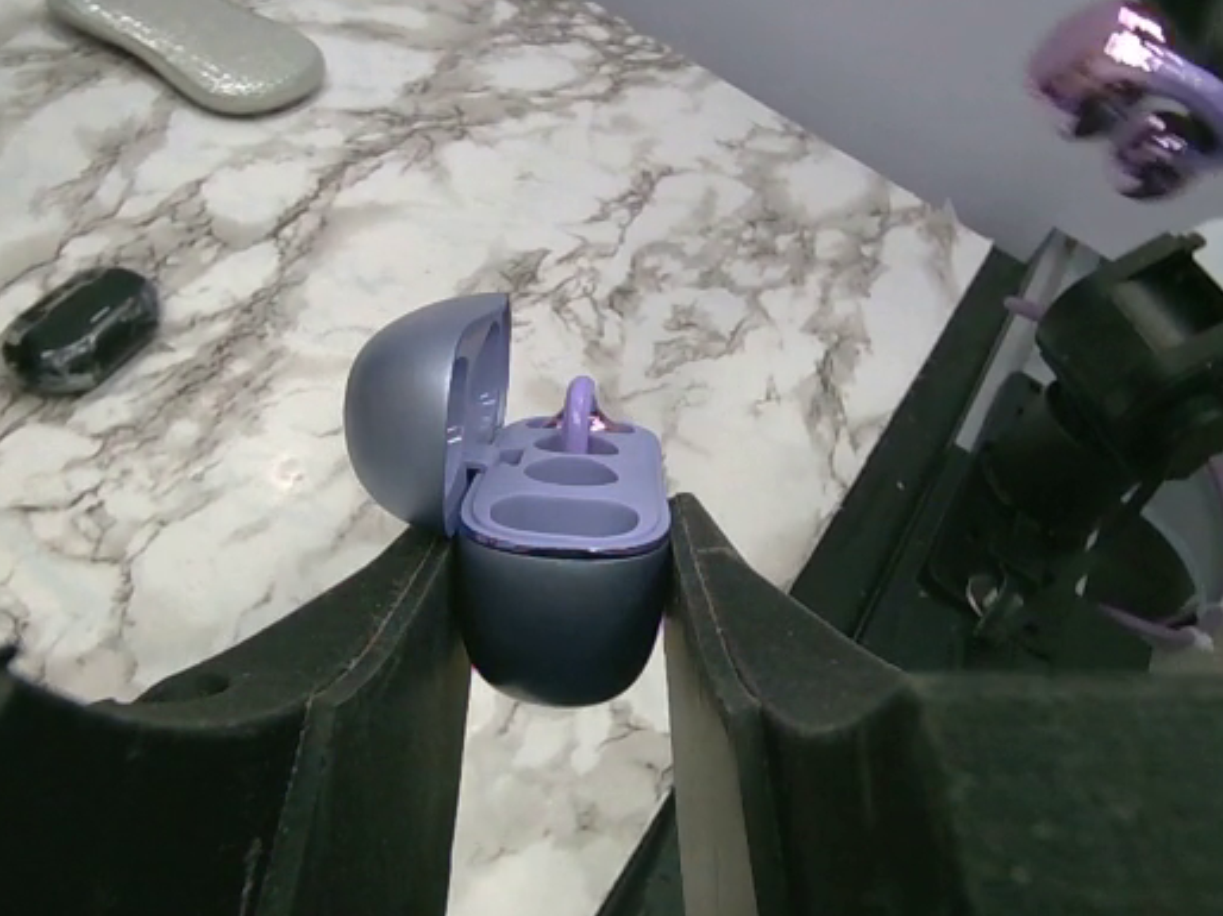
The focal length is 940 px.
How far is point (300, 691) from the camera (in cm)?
7.4
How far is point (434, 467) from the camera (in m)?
0.107
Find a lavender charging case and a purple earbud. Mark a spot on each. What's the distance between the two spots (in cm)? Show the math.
Lavender charging case: pixel (548, 500), depth ≈ 11.6 cm
Purple earbud: pixel (1105, 67), depth ≈ 11.2 cm
Difference across the image ≈ 8.6 cm
Depth difference = 11.6 - 11.2 = 0.4 cm
Straight-line distance = √(difference across the image² + depth difference²) = √(8.6² + 0.4²) = 8.6 cm
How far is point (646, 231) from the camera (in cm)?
55.9
